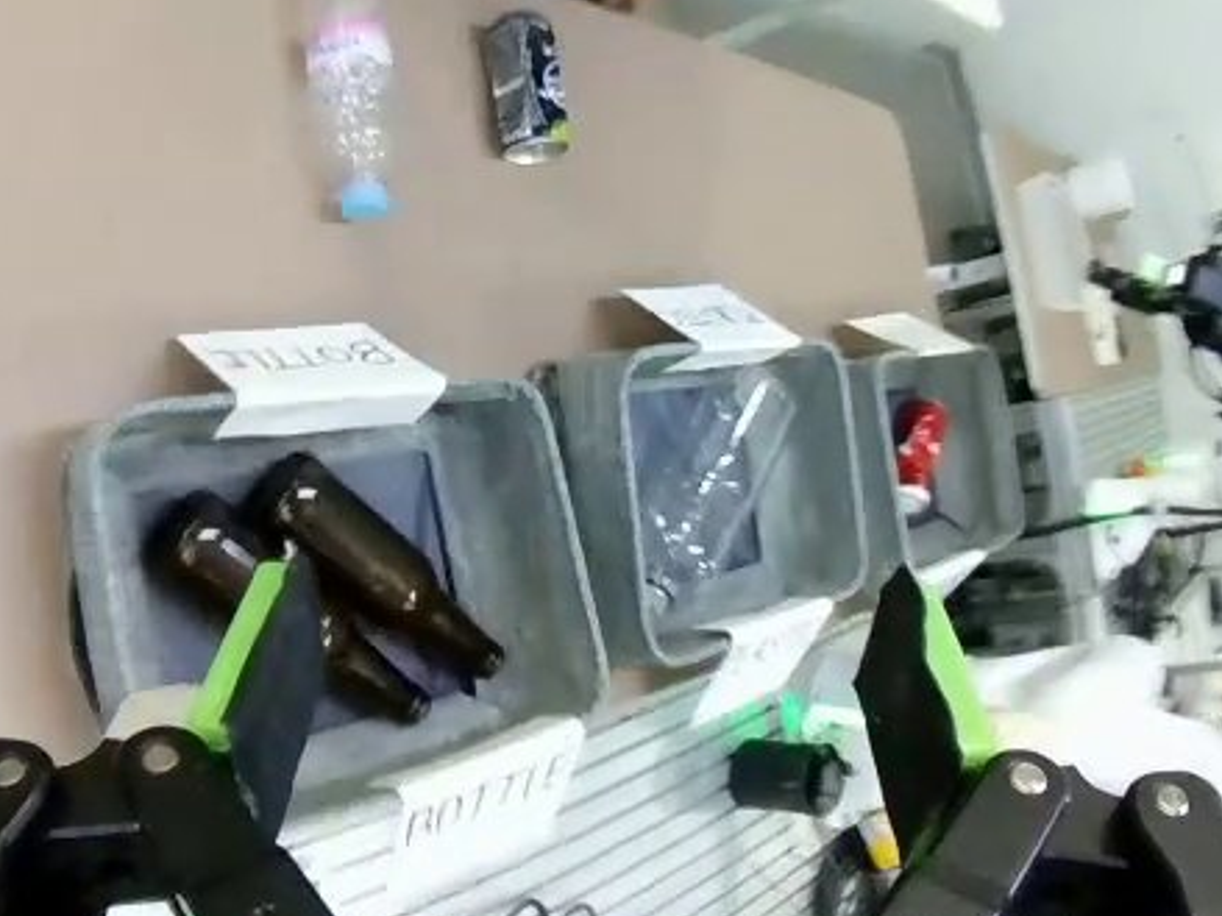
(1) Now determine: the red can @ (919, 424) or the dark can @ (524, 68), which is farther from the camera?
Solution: red can
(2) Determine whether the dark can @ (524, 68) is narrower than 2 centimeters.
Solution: no
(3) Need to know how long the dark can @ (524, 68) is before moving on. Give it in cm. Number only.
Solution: 12
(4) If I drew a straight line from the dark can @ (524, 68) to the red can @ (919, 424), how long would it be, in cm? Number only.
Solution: 60
